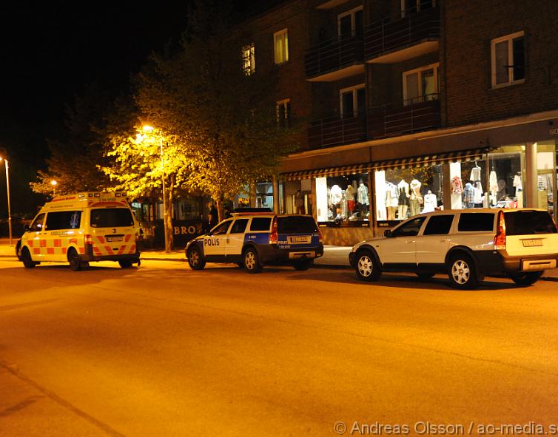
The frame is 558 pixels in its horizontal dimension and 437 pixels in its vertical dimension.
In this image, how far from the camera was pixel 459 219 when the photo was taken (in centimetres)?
1437

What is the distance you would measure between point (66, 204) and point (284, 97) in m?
13.1

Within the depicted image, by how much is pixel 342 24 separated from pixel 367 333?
2228 cm

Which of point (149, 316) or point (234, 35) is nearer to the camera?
point (149, 316)

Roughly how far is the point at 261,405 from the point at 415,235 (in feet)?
31.8

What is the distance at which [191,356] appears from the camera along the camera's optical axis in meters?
8.41

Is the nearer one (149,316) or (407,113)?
(149,316)

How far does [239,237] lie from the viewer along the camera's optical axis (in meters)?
19.9

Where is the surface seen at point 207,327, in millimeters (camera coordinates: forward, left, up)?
(10464, 1079, -1644)

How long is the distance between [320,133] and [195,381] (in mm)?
23444

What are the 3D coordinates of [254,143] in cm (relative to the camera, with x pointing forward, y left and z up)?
(2627, 94, 283)

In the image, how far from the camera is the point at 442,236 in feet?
47.8

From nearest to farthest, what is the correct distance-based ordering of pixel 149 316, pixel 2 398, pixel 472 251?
pixel 2 398, pixel 149 316, pixel 472 251

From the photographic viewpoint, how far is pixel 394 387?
6675mm

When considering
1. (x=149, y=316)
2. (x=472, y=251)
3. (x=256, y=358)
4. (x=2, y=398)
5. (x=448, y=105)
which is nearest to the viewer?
(x=2, y=398)

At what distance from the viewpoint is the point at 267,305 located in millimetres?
12707

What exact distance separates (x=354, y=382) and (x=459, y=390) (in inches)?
41.2

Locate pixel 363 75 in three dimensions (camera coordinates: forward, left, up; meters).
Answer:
(28.48, -3.49, 5.91)

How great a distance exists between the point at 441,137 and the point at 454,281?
10921 mm

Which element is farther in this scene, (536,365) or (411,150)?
(411,150)

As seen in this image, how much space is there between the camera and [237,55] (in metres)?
27.5

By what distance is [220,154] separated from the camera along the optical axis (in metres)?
26.2

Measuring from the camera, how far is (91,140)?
137 ft
